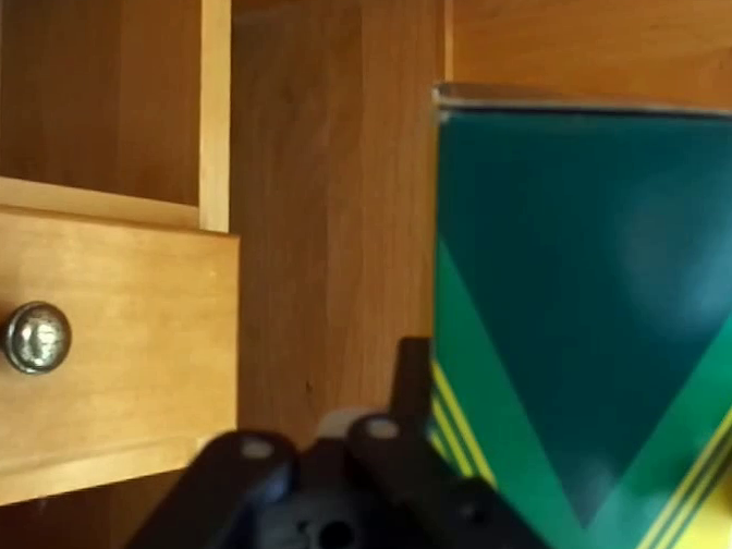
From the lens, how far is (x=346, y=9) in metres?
0.43

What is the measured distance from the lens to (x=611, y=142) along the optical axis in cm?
11.8

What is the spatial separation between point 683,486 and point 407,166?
29.6 cm

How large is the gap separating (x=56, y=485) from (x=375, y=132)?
0.24m

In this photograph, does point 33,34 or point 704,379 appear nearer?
point 704,379

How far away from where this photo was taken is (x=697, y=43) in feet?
1.12

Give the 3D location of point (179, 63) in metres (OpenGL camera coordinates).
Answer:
(-0.080, 0.091, -0.353)

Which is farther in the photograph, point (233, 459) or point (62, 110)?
point (62, 110)

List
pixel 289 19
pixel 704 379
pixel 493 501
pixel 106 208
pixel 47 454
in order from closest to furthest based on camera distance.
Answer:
pixel 493 501, pixel 704 379, pixel 47 454, pixel 106 208, pixel 289 19

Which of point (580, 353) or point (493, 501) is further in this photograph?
point (580, 353)

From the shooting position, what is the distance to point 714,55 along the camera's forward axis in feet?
1.11

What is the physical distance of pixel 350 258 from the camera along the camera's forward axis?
42.6cm

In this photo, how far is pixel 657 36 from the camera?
35.0 cm

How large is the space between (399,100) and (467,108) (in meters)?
0.30

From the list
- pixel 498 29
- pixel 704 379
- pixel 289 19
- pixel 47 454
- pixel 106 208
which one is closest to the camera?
pixel 704 379

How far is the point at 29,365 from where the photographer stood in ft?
0.77

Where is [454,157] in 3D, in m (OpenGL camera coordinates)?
(0.013, 0.018, -0.121)

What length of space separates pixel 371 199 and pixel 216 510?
32.6 centimetres

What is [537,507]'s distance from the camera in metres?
0.13

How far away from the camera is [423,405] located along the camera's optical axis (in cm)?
13.2

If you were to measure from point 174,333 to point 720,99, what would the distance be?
0.803 feet

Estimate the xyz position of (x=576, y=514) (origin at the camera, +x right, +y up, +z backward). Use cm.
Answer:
(3.6, -4.1, -13.3)
